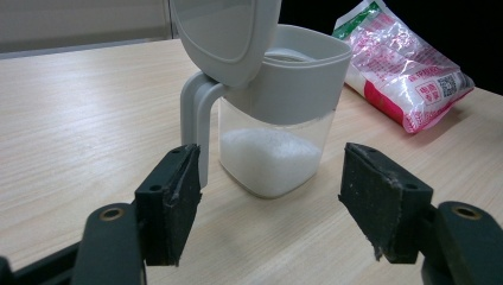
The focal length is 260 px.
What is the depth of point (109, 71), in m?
0.397
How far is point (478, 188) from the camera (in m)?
0.203
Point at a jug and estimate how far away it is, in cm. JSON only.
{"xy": [273, 65], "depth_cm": 13.0}
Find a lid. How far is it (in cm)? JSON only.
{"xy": [225, 27], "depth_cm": 11.0}
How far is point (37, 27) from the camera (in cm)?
117.6
